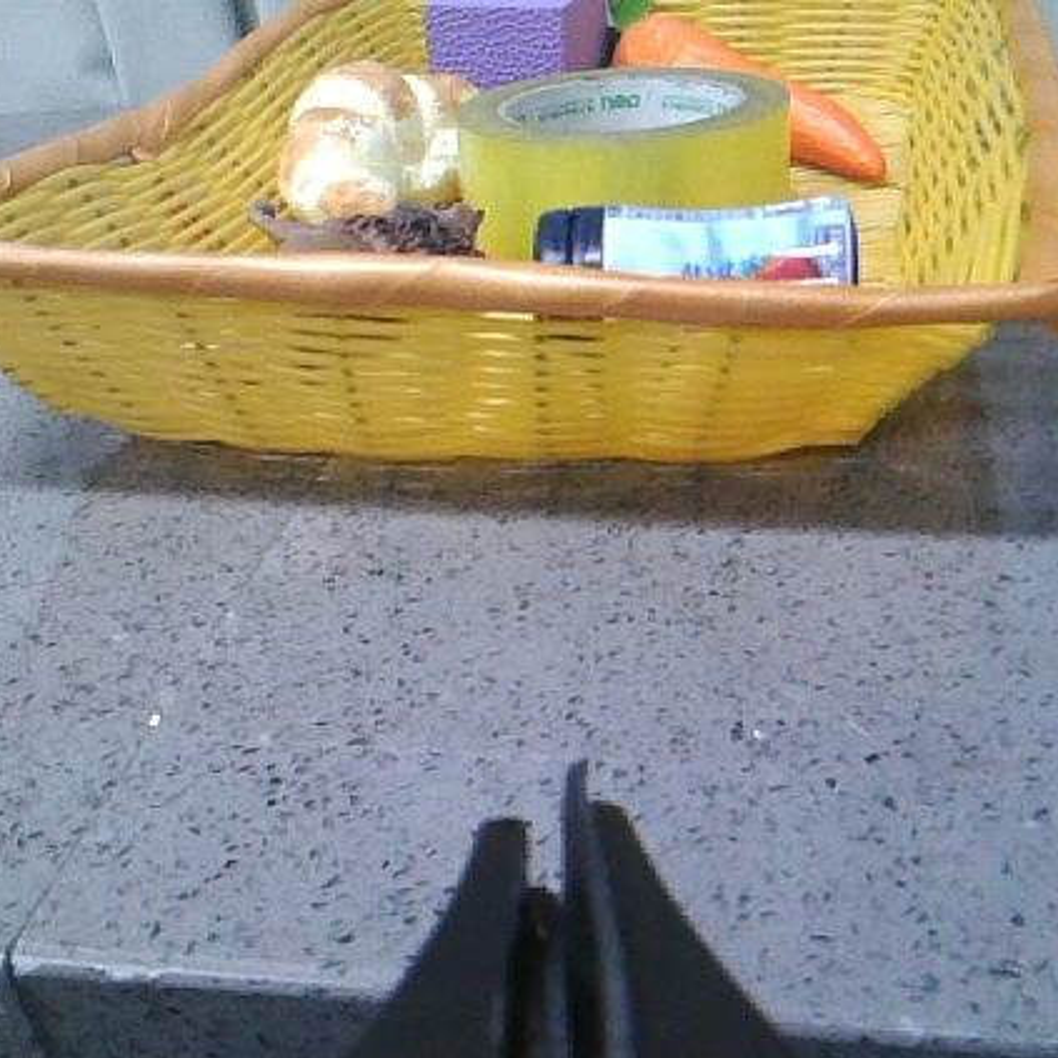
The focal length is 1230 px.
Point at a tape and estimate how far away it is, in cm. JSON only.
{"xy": [626, 136], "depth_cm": 36.9}
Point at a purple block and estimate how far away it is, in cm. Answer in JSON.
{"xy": [498, 43], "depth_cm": 49.3}
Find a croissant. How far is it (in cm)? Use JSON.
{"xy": [371, 143], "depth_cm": 44.2}
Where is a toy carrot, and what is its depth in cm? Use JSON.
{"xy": [831, 138], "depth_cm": 47.1}
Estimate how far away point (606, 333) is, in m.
0.26
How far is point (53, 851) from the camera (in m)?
0.21
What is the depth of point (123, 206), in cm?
39.5
